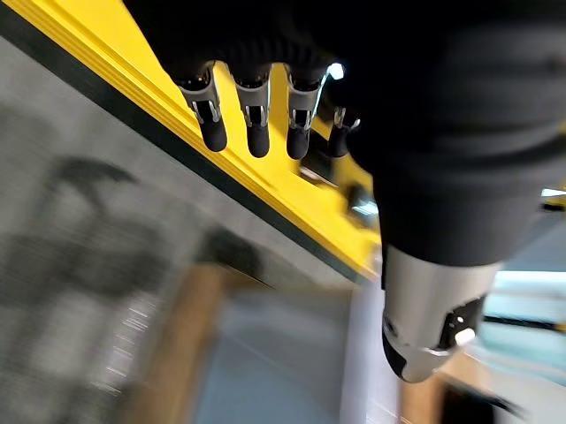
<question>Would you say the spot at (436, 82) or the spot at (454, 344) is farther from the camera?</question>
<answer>spot at (454, 344)</answer>
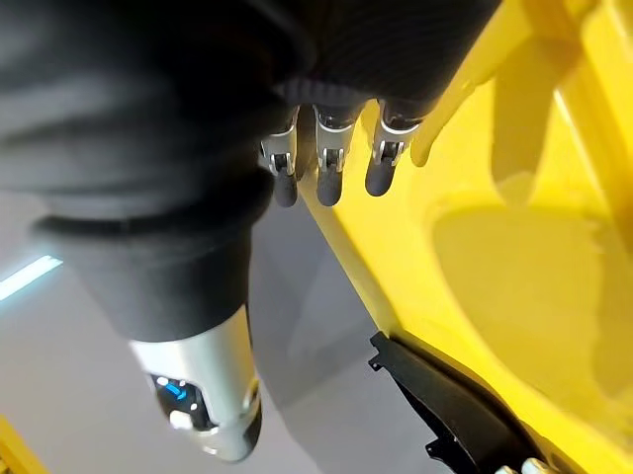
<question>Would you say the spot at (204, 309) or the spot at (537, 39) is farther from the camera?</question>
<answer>spot at (537, 39)</answer>
